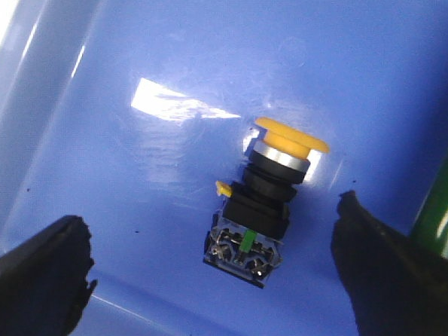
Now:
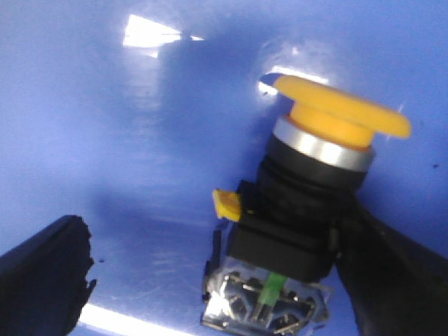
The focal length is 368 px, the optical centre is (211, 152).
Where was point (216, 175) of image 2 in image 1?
[218, 177]
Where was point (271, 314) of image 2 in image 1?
[246, 258]
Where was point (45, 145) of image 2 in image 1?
[113, 151]
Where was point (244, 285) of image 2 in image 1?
[231, 239]
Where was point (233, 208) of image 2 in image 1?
[228, 190]
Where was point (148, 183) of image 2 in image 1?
[175, 180]
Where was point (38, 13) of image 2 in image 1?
[122, 74]
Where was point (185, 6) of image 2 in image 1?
[207, 76]
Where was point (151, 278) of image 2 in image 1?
[170, 246]
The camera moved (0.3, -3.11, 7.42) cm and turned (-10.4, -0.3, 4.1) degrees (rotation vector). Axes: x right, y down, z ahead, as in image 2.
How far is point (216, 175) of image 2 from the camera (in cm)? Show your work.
Same point in image 1: (218, 177)
Lens distortion: small
With the camera's turn undone = (218, 177) rotated by (10.4, 0.3, -4.1) degrees = (219, 109)
Disparity in y = 109 − 175 = -66 px
Pixels from centre = 109 − 152 = -43 px
Depth = (focal length × move down − pixels from centre × move ahead) ÷ disparity = (368 × (-3.11) − (-43) × 7.42) ÷ (-66) = (-1144.48 − (-319.06)) ÷ (-66) = -825.42 ÷ (-66) = 12.5 cm
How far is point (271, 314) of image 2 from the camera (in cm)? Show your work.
Same point in image 1: (246, 258)
Lens distortion: small
With the camera's turn undone = (246, 258) rotated by (10.4, 0.3, -4.1) degrees = (252, 186)
Disparity in y = 186 − 314 = -128 px
Pixels from centre = 186 − 152 = 34 px
Depth = (focal length × move down − pixels from centre × move ahead) ÷ disparity = (368 × (-3.11) − 34 × 7.42) ÷ (-128) = (-1144.48 − 252.28) ÷ (-128) = -1396.76 ÷ (-128) = 10.9 cm
